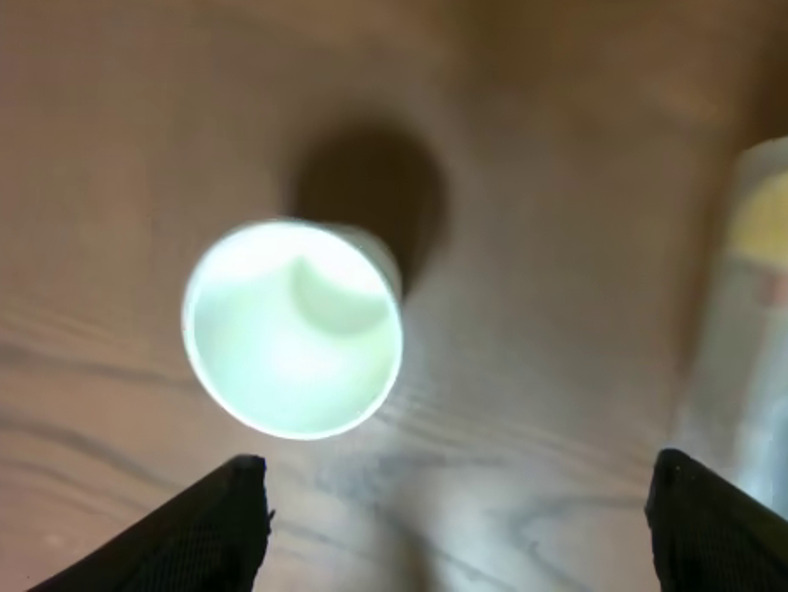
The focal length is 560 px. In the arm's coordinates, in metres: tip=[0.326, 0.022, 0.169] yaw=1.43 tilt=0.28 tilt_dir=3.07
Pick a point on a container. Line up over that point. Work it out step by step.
Container: at (742, 317)
Where the gripper would land: (453, 286)
Gap right in the picture ≈ 0.136 m
Gap up in the picture ≈ -0.010 m
Picture right, in the arm's axes = (cos(yaw), sin(yaw)) = (cos(1.43), sin(1.43)) = (0.140, 0.990)
Picture up, in the arm's axes = (-sin(yaw), cos(yaw)) = (-0.990, 0.140)
Move = gap right × picture right + gap up × picture up = 0.136 × (0.140, 0.990) + (-0.010) × (-0.990, 0.140) = (0.029, 0.133) m
New position = tip + move = (0.326, 0.022) + (0.029, 0.133) = (0.355, 0.155) m
Length of the move = √(0.029² + 0.133²) = 0.136 m
Lined up before moving (within 0.02 m)? 0.136 ≥ 0.02, so no
